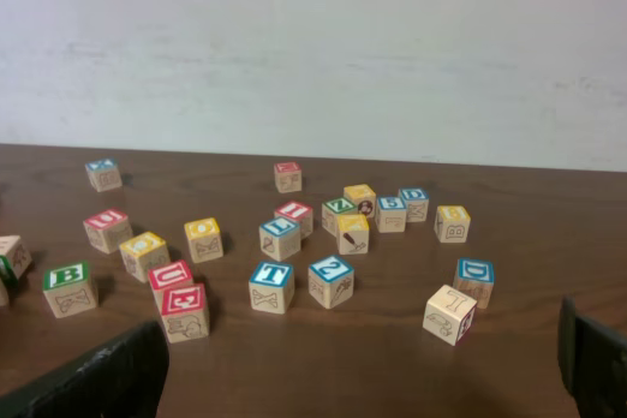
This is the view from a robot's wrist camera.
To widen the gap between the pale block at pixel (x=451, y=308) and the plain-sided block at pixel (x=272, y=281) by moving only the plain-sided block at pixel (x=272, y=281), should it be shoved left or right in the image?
left
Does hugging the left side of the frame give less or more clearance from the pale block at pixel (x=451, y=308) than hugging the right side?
more
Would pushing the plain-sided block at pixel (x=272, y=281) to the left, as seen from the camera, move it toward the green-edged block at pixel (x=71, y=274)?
yes
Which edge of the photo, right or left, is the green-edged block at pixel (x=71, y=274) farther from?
right
